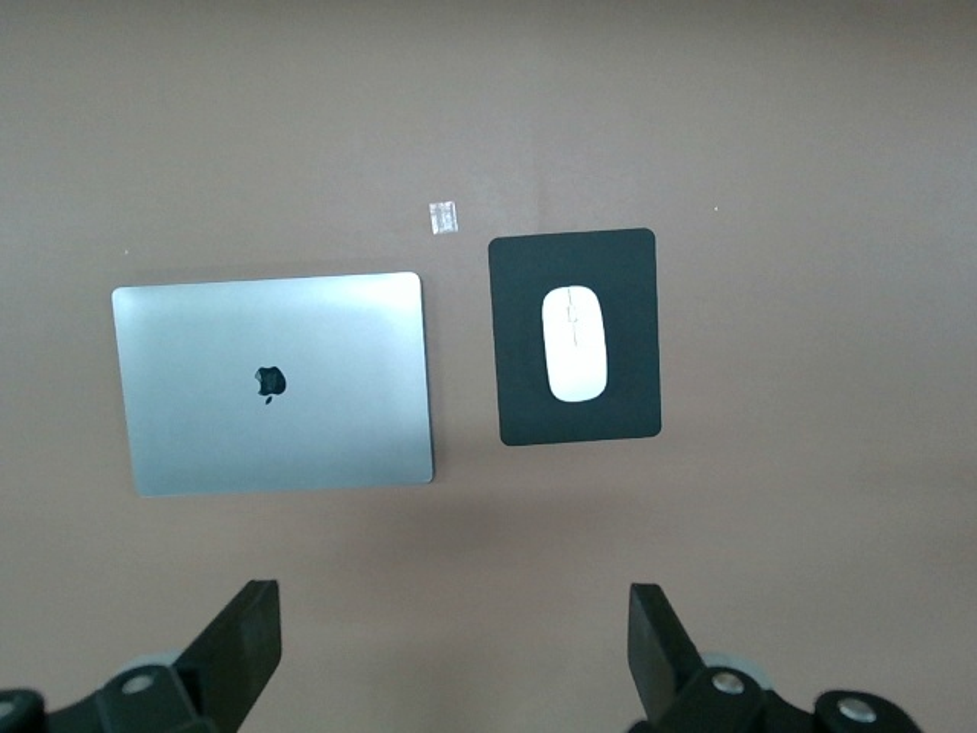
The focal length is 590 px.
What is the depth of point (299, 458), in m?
0.598
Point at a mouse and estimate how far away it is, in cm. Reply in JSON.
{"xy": [576, 342], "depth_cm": 57.4}
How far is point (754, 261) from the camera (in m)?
0.579
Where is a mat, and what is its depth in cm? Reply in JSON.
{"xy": [518, 413], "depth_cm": 59.7}
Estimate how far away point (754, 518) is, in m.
0.608
